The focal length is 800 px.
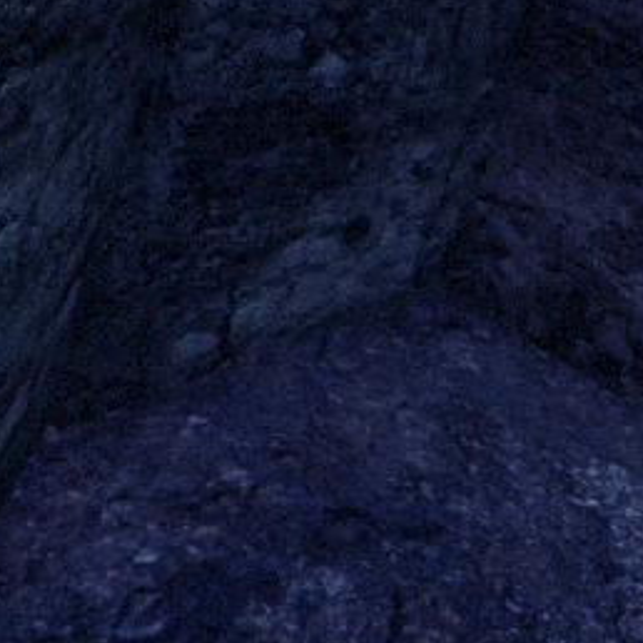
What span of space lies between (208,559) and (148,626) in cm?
28

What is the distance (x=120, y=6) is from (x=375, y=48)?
57.7 inches

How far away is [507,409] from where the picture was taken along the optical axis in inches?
151

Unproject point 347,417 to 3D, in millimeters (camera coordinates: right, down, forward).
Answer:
(127, 366, 3489)

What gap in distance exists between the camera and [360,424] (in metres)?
3.47

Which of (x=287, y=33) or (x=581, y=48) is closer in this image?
(x=287, y=33)

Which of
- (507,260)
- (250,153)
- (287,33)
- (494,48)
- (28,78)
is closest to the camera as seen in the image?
(28,78)

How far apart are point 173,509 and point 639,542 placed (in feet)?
5.90

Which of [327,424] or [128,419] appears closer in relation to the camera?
[128,419]

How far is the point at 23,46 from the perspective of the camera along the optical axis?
1.42m

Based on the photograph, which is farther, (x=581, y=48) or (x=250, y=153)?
(x=581, y=48)

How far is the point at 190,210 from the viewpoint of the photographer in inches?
113

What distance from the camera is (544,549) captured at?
3.11 meters

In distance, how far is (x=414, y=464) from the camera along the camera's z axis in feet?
11.0

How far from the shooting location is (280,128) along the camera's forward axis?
9.74 ft

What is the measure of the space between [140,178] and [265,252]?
80 centimetres

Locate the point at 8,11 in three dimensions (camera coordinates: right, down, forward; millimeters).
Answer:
(-511, -514, 1306)

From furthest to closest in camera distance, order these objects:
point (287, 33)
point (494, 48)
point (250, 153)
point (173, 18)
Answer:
point (494, 48) → point (250, 153) → point (287, 33) → point (173, 18)

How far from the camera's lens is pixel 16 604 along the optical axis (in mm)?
2451

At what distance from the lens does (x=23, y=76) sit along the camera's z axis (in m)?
1.47

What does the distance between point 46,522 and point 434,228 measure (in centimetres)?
240

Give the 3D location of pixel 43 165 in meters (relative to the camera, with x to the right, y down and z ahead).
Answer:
(-0.58, -0.34, 1.76)

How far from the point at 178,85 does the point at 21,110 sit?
3.46 feet
